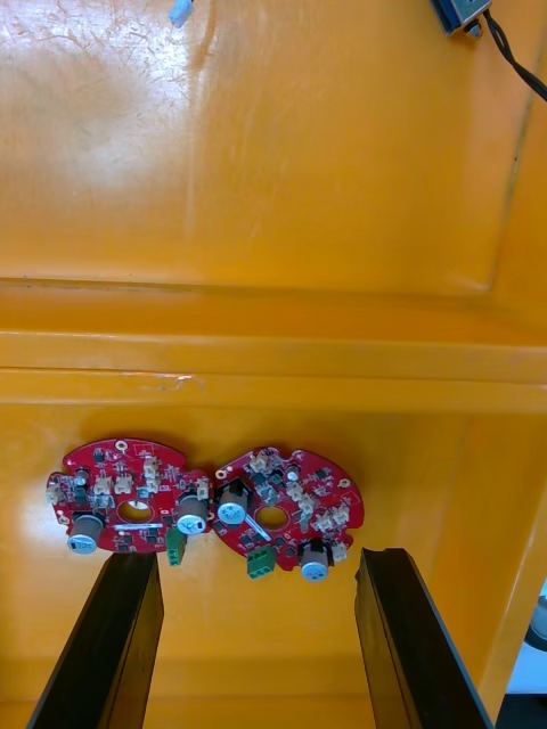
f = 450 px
camera to the spot at <411, 310> distance pls
I need it in cm. Reply in plain English. Answer: Around 20.8 centimetres.
Give me the range from the camera to the spot at <65, 411>. I need it in cm. Reply in plain English. Answer: Looks like 24.1 centimetres.
Who's farther from the camera here, the spot at <239, 699> or the spot at <516, 308>? Reply in plain English. Answer: The spot at <239, 699> is deeper.
Guess how far the spot at <38, 635> is from the lens. I need it in cm. Reply in plain English. Answer: About 29.9 centimetres.
Taking depth into account, what's the distance between the spot at <65, 411> and the spot at <519, 87>? I need it in cm. Reply in plain English. Answer: Roughly 27.1 centimetres in a straight line.
Estimate the distance between the camera and the spot at <310, 605>. I need it in cm. Reply in plain English. Answer: The spot at <310, 605> sits about 29.9 centimetres away.
Calculate the distance from the spot at <411, 310> to the spot at <38, 635>. I need it in cm. Reply in plain English. Answer: Approximately 31.8 centimetres.
